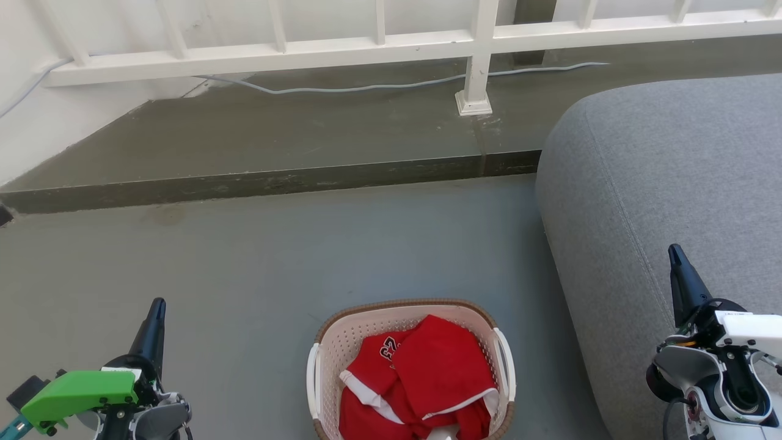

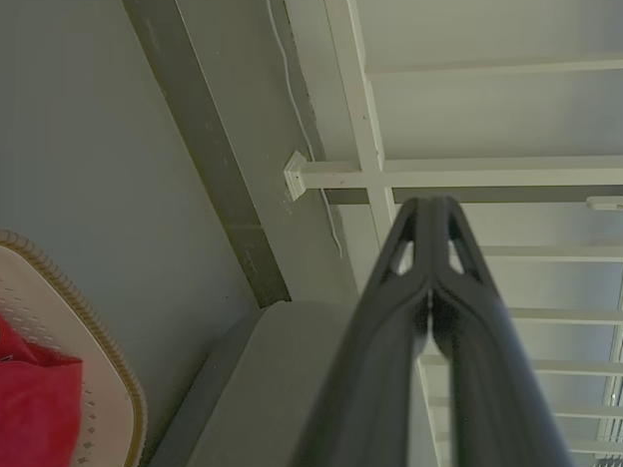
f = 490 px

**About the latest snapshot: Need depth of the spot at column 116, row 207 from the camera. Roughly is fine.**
around 67cm

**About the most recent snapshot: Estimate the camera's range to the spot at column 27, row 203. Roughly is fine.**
around 56cm

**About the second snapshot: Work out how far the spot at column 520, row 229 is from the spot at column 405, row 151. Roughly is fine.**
around 34cm

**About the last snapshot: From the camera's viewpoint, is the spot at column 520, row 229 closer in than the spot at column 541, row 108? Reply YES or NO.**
NO

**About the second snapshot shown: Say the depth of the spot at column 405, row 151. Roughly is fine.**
around 114cm

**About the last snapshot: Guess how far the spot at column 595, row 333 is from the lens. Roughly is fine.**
around 108cm

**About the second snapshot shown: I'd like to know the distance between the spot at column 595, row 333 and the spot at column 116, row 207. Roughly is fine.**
around 104cm

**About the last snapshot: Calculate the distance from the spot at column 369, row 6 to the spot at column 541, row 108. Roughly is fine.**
around 43cm

